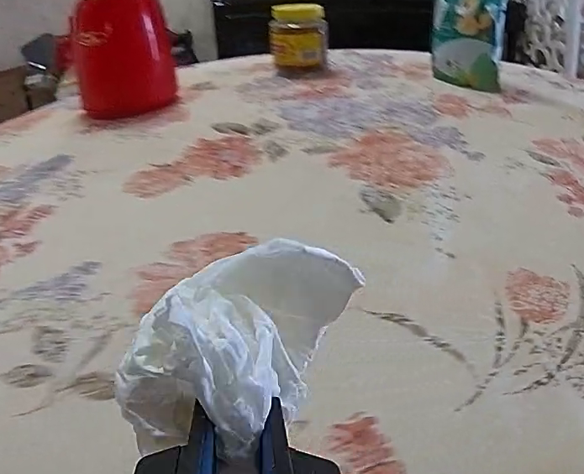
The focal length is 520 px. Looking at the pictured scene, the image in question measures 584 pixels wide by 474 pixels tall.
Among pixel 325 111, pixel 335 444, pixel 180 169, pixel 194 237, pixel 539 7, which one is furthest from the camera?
pixel 539 7

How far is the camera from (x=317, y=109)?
624 mm

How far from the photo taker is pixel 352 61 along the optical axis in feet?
2.827

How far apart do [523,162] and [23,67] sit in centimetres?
407.9

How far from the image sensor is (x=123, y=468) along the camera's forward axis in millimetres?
198

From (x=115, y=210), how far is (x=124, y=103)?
0.918ft

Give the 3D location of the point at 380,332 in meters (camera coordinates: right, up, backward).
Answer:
(0.048, -0.051, -0.274)

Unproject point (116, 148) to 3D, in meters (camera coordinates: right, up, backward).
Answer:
(-0.191, 0.100, -0.544)

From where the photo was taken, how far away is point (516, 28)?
2.357 metres

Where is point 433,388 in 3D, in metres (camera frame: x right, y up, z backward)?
(0.069, -0.072, -0.237)

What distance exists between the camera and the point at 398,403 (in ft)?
0.755

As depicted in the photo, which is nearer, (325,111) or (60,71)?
(325,111)

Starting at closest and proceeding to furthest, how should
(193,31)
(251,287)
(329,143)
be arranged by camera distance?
(251,287) < (329,143) < (193,31)

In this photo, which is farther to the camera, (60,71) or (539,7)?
(60,71)

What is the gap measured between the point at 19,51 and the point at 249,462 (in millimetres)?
4415

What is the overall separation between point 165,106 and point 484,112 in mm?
415

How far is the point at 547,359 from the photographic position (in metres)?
0.250

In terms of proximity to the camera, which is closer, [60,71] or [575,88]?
[575,88]

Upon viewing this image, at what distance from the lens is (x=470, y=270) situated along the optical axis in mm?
324

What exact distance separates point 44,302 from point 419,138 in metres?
0.398

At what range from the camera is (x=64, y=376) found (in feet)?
0.810

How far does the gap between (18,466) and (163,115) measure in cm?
51.8

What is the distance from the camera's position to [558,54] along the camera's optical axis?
2170 mm
